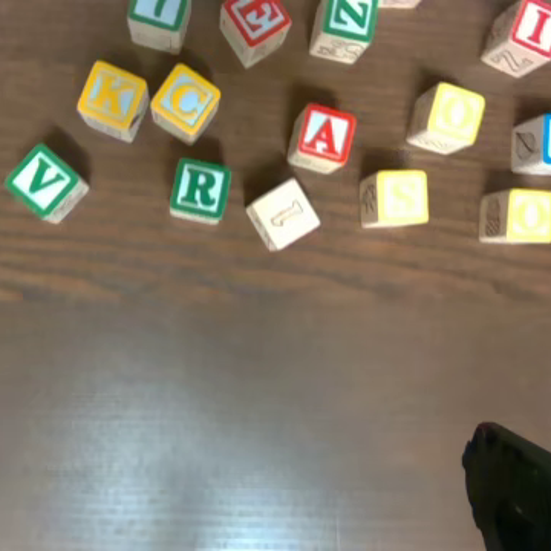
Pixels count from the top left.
### From the camera's view, which side of the yellow cube at [394, 189] should I push, left or right, to slide it toward the block at [282, 213]?
Options: left | right
right

### Splitting the image down the middle, would the left piece hold more or less of the yellow cube at [394, 189] than the right piece?
Options: less | more
less

